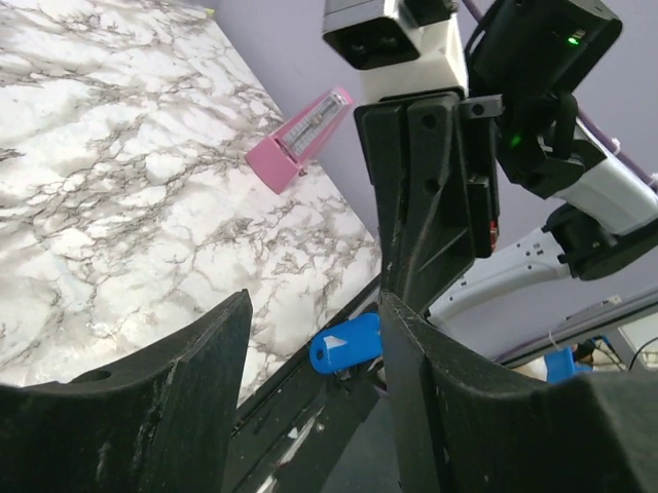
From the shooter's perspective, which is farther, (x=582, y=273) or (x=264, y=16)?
(x=264, y=16)

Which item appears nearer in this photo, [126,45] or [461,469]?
[461,469]

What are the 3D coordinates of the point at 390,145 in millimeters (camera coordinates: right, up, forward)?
(31, 57, 215)

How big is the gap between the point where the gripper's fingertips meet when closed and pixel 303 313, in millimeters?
487

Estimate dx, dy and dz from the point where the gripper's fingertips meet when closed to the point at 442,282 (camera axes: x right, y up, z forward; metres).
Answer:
(0.070, 0.001, 0.082)

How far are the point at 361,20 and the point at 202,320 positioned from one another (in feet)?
0.513

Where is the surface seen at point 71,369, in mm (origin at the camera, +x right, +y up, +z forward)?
(-246, -111, 377)

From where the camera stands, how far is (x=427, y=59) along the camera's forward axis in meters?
0.210

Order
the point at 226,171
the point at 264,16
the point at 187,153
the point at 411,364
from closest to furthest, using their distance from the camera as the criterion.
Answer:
the point at 411,364, the point at 187,153, the point at 226,171, the point at 264,16

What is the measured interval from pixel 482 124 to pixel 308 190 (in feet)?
2.040

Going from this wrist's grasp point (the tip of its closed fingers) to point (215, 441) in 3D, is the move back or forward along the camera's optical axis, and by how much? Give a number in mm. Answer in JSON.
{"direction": "back", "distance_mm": 47}

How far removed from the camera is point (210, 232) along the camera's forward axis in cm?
58.1

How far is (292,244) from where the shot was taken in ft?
2.283

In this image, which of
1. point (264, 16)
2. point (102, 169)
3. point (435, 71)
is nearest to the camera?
point (435, 71)

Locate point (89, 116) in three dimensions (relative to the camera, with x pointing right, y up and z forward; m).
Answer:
(-0.327, 0.182, 0.538)

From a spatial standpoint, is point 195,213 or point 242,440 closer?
point 242,440

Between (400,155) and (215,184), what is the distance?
1.590 ft

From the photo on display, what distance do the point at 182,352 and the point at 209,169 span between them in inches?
23.74

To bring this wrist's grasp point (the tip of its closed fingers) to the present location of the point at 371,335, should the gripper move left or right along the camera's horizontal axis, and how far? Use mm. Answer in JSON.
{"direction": "right", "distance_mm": 25}

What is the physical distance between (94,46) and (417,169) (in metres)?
0.637

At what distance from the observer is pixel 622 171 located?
0.358 metres

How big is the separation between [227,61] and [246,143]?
244 millimetres

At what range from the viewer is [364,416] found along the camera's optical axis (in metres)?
0.600

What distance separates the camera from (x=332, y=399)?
1.889 feet

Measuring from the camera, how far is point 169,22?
0.785 metres

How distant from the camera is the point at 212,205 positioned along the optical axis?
2.010ft

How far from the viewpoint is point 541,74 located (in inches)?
9.64
